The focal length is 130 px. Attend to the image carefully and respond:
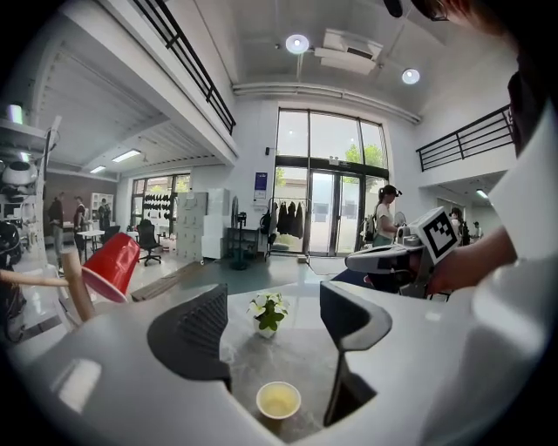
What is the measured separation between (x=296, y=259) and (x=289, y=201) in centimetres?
149.6

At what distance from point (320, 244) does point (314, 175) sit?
6.420 ft

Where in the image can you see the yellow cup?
(279, 401)

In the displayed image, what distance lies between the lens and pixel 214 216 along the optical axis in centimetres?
286.5

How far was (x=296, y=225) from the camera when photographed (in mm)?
3014

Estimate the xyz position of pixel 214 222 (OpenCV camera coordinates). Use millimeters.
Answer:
(-1368, 56, 2866)

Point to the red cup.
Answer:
(111, 266)

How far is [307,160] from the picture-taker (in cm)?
341.9

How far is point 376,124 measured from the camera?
10.801 feet

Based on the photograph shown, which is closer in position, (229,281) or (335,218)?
(229,281)

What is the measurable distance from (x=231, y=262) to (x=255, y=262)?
21.04 inches

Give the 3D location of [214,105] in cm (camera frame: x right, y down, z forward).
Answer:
(-128.1, -243.5, 211.0)

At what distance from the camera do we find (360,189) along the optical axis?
341.1 cm

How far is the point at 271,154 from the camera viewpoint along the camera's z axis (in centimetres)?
325.3

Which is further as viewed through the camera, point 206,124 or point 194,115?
point 206,124

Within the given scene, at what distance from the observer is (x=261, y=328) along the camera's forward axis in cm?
28.9

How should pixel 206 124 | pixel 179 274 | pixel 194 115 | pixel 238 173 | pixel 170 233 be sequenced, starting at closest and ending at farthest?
pixel 194 115 < pixel 206 124 < pixel 179 274 < pixel 238 173 < pixel 170 233

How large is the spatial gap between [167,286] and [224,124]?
3.68m

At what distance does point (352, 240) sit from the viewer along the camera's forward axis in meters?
3.50
